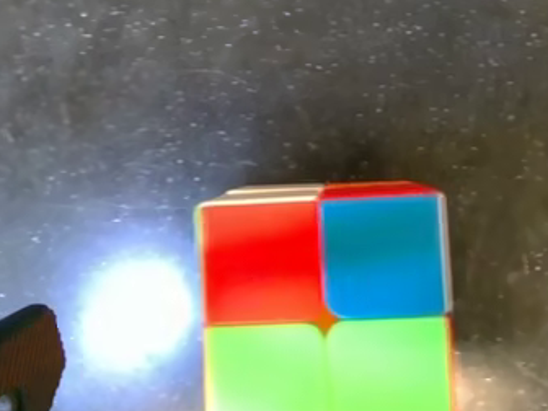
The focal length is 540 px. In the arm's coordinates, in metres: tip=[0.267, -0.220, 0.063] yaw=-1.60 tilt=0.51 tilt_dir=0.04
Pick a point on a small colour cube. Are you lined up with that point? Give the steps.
Small colour cube: at (327, 310)
Spot straight below the gripper: (318, 311)
Error right in the picture ≈ 0.002 m
Error up in the picture ≈ 0.000 m
Picture right, in the arm's axes = (cos(yaw), sin(yaw)) = (cos(-1.60), sin(-1.60)) = (-0.029, -1.000)
Picture up, in the arm's axes = (-sin(yaw), cos(yaw)) = (1.000, -0.029)
Move = error right * picture right + error up * picture up = 0.002 * (-0.029, -1.000) + 0.000 * (1.000, -0.029) = (0.000, -0.002) m
Goal = tip + move = (0.267, -0.220) + (0.000, -0.002) = (0.267, -0.222) m
Distance to move = sqrt(0.000^2 + (-0.002)^2) = 0.002 m
Lined up (within 0.02 m)? 0.002 < 0.02, so yes
